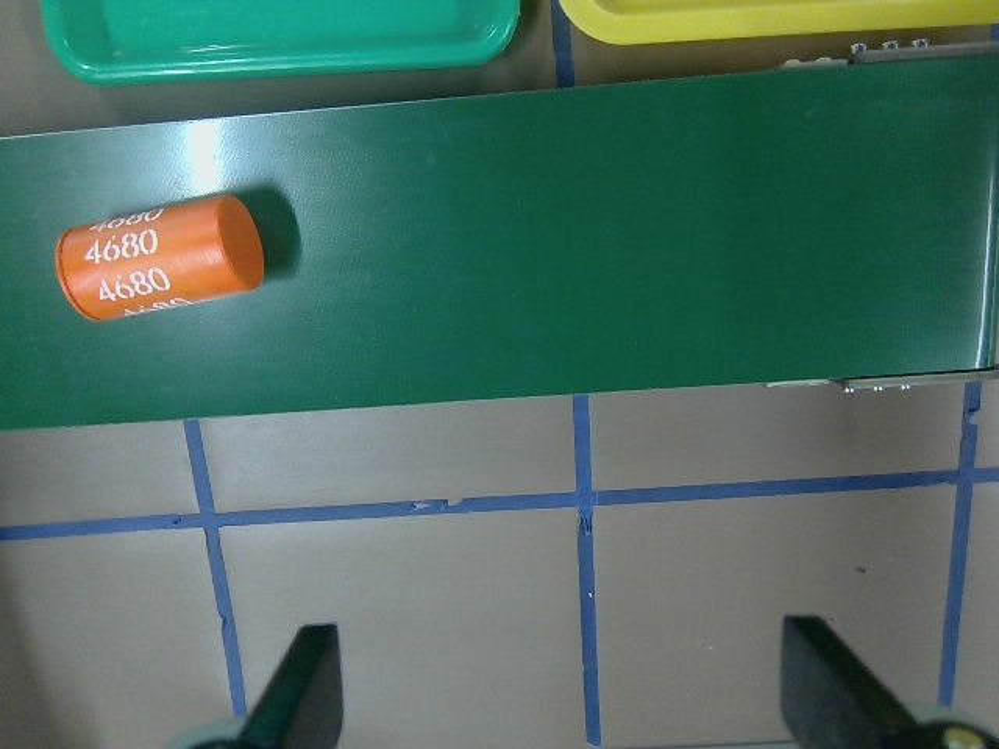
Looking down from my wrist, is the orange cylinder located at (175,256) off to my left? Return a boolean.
True
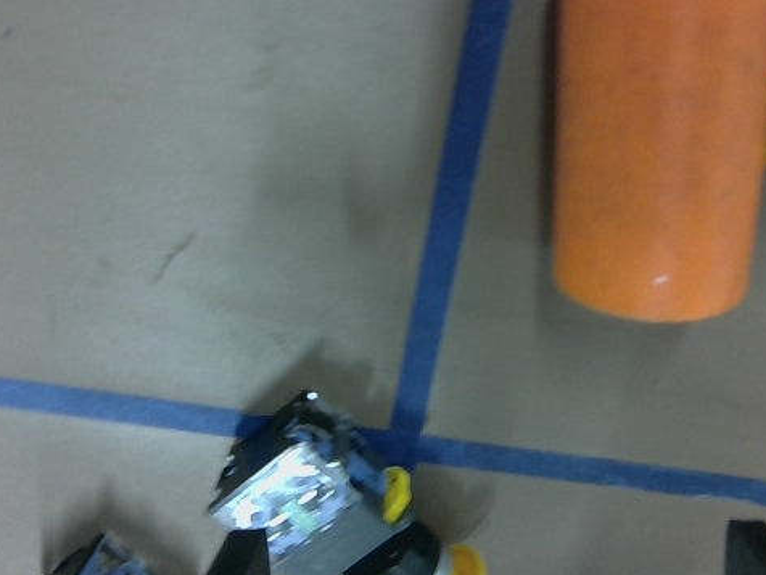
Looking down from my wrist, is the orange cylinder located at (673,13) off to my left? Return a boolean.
False
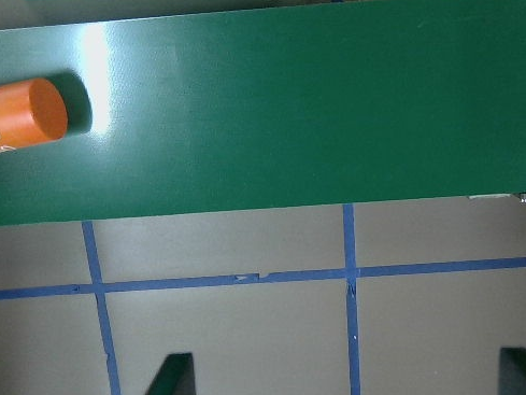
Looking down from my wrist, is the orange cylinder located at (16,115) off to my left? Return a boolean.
True
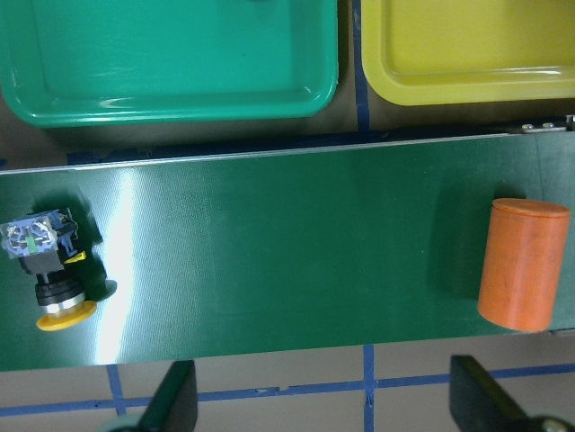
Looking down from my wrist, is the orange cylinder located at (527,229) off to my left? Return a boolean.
False
